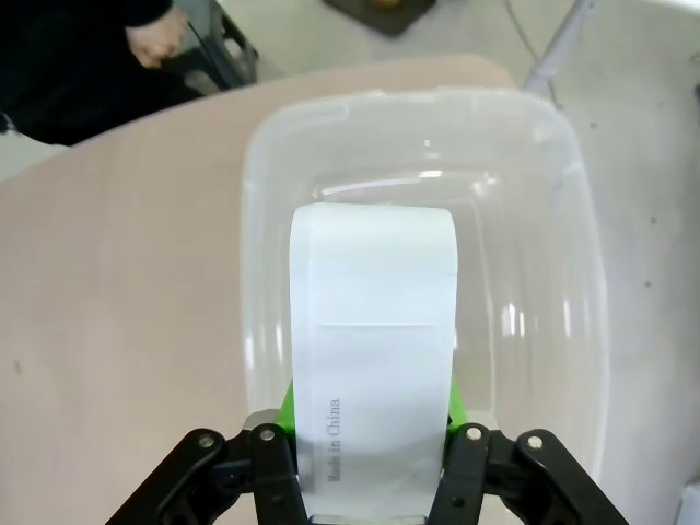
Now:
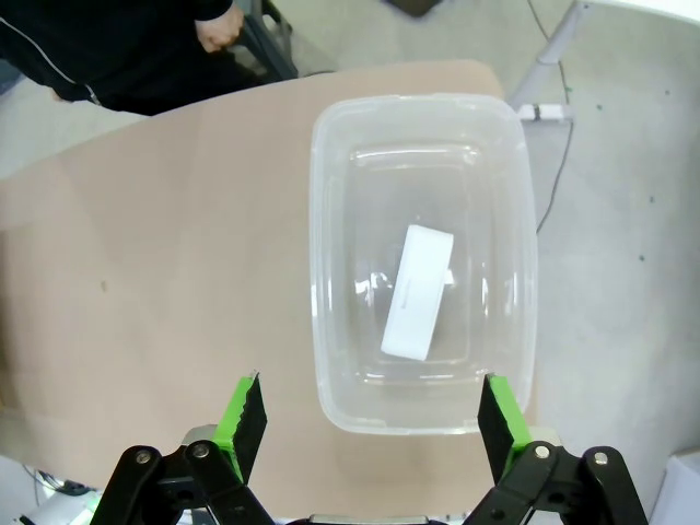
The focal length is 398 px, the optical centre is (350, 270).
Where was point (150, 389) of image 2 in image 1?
[81, 497]
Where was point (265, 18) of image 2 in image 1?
[228, 43]
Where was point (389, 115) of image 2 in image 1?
[370, 125]
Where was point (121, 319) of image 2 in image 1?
[40, 410]
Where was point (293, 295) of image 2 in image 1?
[242, 395]
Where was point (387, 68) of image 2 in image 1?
[364, 66]
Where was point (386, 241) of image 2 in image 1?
hidden
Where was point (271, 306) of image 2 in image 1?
[213, 409]
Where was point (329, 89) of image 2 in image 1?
[283, 98]
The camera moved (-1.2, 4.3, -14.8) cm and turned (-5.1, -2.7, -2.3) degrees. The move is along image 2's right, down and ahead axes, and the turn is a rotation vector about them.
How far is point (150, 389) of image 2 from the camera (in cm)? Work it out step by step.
In image 1: (81, 497)
Lens distortion: too large to triangulate
Depth ~ 51.1 cm
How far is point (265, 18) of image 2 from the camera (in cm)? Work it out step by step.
In image 1: (228, 43)
Lens distortion: too large to triangulate
Depth ~ 121.4 cm
